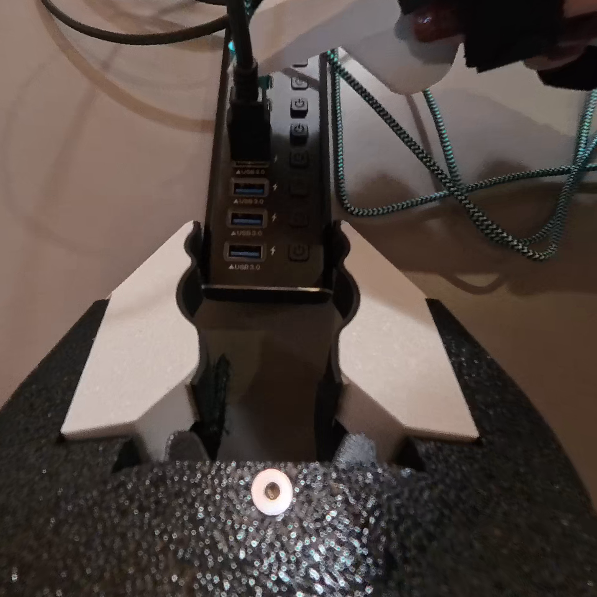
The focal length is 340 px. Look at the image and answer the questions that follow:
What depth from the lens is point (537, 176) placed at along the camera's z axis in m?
0.16

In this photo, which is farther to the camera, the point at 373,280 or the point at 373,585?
the point at 373,280

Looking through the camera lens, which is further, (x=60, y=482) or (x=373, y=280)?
(x=373, y=280)

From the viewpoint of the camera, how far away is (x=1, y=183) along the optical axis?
0.15 metres

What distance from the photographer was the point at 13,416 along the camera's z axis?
6.1 centimetres

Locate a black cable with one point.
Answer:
(244, 117)

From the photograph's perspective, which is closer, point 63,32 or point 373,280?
point 373,280

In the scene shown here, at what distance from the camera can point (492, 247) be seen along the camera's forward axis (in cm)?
15.9

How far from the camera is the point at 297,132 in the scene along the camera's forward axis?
136 millimetres

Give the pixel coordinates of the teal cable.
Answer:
[453,195]

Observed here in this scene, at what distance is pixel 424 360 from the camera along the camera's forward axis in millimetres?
80

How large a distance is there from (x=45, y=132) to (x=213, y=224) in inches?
4.76

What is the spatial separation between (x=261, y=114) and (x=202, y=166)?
5.7cm

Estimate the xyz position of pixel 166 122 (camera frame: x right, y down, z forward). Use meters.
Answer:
(-0.071, -0.095, 0.162)

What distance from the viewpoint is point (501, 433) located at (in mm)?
69

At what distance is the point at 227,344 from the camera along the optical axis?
0.469ft

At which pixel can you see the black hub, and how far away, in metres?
[283,204], 0.131 metres

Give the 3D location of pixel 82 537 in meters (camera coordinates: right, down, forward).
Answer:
(-0.029, 0.031, 0.047)

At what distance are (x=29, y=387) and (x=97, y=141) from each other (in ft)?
0.48

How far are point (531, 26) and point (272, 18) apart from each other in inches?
2.80
